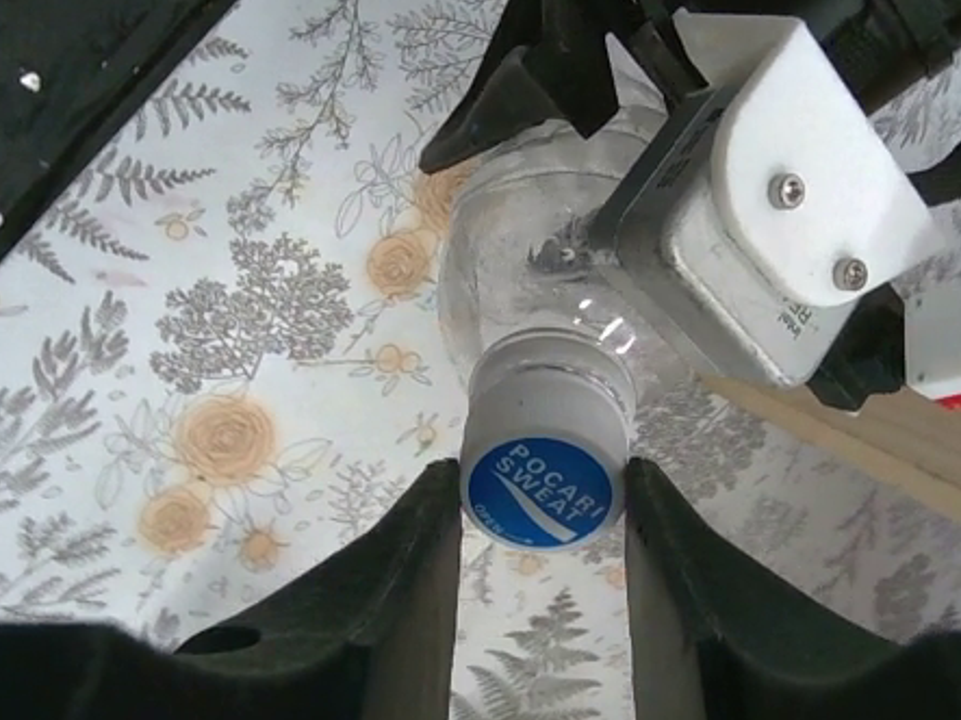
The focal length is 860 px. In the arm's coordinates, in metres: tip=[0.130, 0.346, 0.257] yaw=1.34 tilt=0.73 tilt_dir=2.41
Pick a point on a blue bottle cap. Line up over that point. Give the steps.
Blue bottle cap: at (541, 486)
Going straight down, the gripper lands at: (546, 478)
Offset right in the picture ≈ -0.005 m
Offset up in the picture ≈ 0.003 m
Picture right, in the arm's axes = (cos(yaw), sin(yaw)) = (cos(1.34), sin(1.34)) = (0.229, 0.973)
Picture up, in the arm's axes = (-sin(yaw), cos(yaw)) = (-0.973, 0.229)
Move = offset right × picture right + offset up × picture up = -0.005 × (0.229, 0.973) + 0.003 × (-0.973, 0.229) = (-0.004, -0.004) m
Target = tip + move = (0.130, 0.346) + (-0.004, -0.004) = (0.126, 0.342) m
Length of the move = √((-0.004)² + (-0.004)²) = 0.006 m
Lined up already (within 0.02 m)? 0.006 < 0.02, so yes
